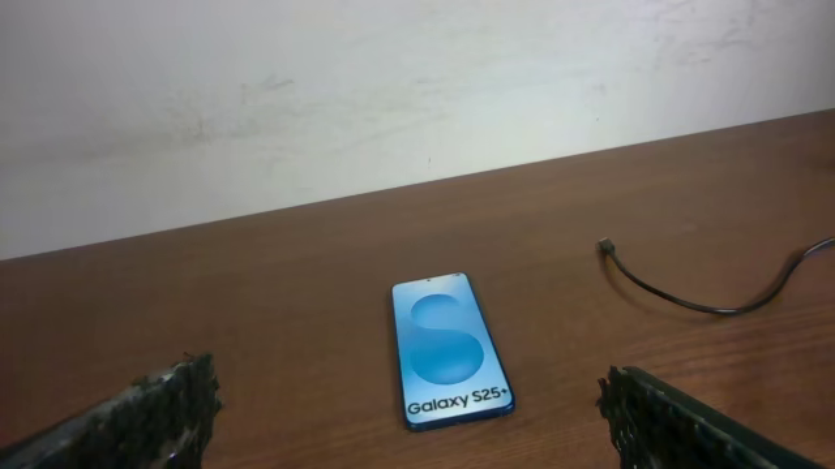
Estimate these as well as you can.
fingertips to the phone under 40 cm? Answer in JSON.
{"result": true}
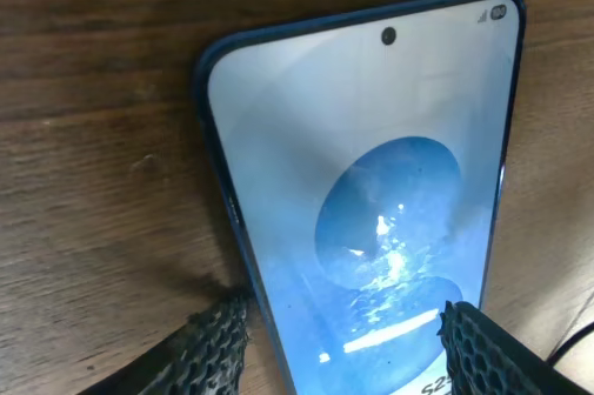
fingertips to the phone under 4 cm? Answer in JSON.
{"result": false}
